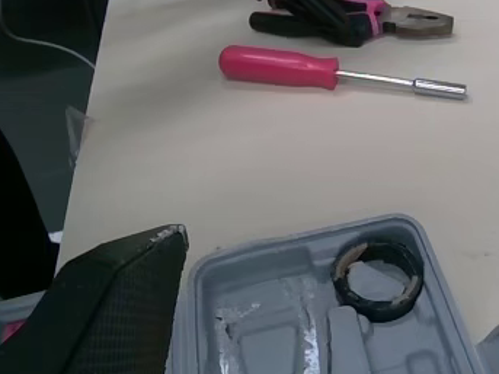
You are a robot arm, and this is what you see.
**Question:** Camera-wise, the black tape roll near (387, 251) or the pliers, which is closer?
**Answer:** black tape roll

**Question:** Measured side to side, is the black tape roll near (387, 251) larger than 100 millimeters? (yes/no)
**Answer:** no

